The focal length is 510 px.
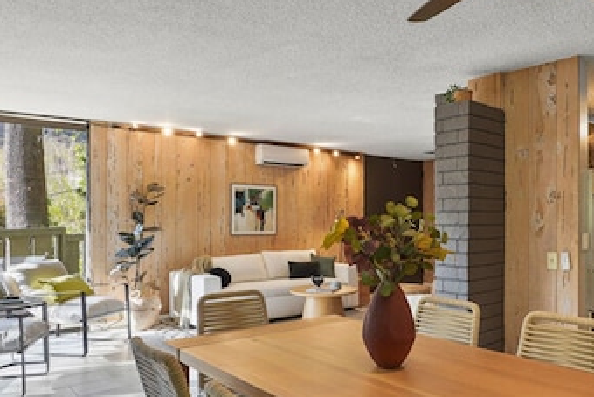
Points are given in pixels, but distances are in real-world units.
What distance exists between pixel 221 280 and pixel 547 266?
390 cm

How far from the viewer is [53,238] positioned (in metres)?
6.52

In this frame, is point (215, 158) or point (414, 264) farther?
point (215, 158)

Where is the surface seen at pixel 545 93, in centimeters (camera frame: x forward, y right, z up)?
(342, 177, 75)

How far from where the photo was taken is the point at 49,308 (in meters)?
5.31

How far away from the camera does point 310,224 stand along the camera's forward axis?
26.8ft

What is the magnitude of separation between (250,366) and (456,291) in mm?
1995

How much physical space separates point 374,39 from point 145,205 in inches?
173

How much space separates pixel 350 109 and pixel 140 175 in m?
2.93

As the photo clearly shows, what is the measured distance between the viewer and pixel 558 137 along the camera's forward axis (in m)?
3.31

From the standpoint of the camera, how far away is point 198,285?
6.13 meters

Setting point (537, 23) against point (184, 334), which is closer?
point (537, 23)

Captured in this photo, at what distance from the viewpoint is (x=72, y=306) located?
17.3ft

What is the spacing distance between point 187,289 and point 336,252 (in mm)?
2687

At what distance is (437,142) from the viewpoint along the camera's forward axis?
366 cm

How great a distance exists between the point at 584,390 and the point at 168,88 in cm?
411

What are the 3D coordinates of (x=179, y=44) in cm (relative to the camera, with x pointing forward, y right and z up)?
(351, -71, 98)

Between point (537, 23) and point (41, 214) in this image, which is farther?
point (41, 214)

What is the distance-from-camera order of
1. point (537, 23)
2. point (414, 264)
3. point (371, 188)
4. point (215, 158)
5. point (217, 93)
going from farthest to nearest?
point (371, 188), point (215, 158), point (217, 93), point (537, 23), point (414, 264)

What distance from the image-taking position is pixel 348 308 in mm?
6901

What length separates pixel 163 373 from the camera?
1.58 meters

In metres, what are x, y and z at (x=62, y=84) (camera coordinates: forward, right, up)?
(4.73, -1.88, 0.93)

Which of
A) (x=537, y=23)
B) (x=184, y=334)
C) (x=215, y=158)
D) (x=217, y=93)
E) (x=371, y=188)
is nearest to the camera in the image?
(x=537, y=23)
